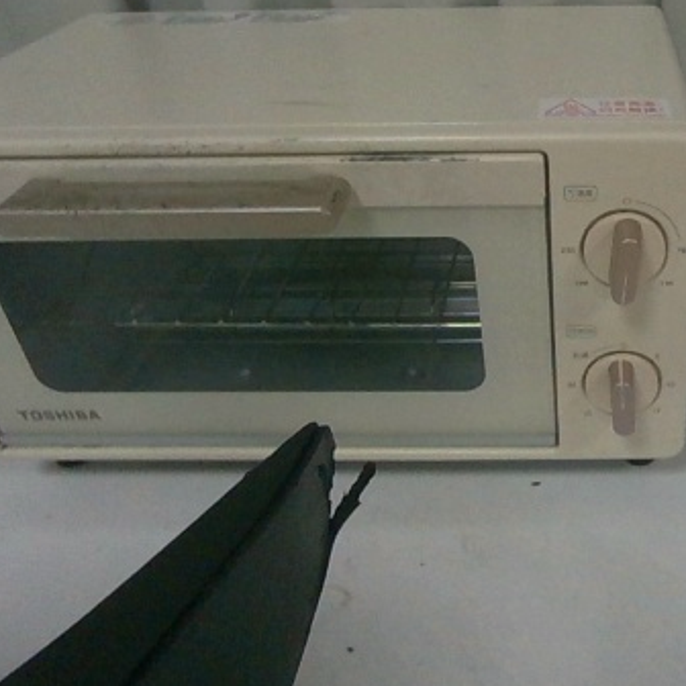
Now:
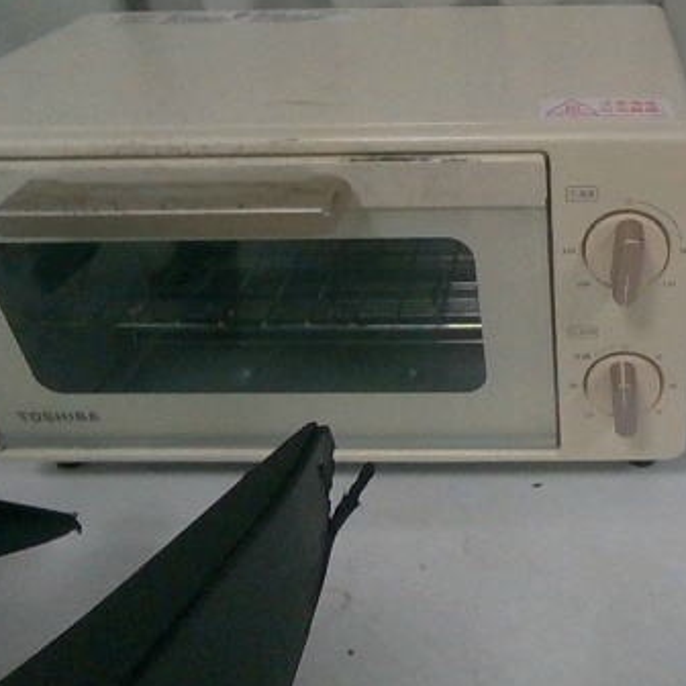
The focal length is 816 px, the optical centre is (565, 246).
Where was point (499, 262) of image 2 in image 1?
[498, 261]
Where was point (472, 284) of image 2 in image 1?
[471, 284]
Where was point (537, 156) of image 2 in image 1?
[536, 155]
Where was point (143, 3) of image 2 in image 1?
[144, 3]
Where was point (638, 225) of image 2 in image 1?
[636, 224]
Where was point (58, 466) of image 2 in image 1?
[59, 465]
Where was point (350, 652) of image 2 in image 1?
[349, 649]
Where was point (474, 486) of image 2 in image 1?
[473, 485]
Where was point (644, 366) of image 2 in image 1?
[642, 365]
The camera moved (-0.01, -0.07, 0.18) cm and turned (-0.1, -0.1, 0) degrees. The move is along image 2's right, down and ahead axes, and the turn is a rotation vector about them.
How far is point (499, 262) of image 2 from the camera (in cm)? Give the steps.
Match in image 1: (498, 261)
Lens distortion: small
Without the rotation = (498, 261) rotated by (0.1, 0.1, 0) degrees = (499, 260)
Disparity in y = 260 − 262 = -2 px, too small to triangulate
Depth by eye ≈ 34.8 cm
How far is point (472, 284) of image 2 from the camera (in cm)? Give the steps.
Match in image 1: (471, 284)
Lens distortion: small
Without the rotation = (471, 284) rotated by (0.1, 0.1, 0) degrees = (472, 283)
Disparity in y = 283 − 284 = -1 px, too small to triangulate
Depth by eye ≈ 35.9 cm
